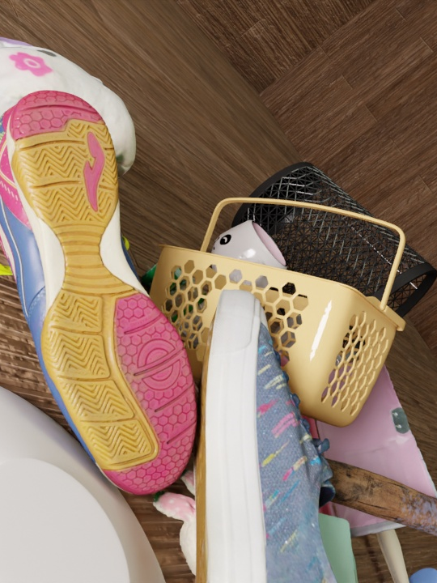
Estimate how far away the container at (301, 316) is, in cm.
59.9
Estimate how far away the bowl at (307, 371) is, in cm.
85.2
